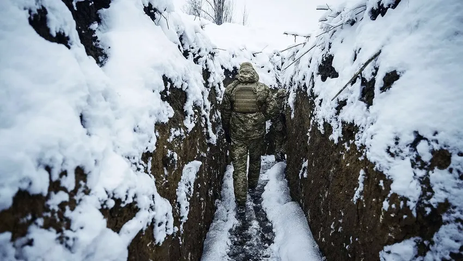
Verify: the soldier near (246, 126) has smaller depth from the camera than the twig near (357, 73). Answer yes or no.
no

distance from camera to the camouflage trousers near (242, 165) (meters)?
3.15 meters

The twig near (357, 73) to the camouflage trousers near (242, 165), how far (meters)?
1.74 meters

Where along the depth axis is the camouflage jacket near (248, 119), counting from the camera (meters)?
3.17 meters

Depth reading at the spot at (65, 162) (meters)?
1.25 meters

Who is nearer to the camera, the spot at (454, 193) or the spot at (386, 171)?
the spot at (454, 193)

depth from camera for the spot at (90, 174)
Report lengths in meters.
1.33 meters

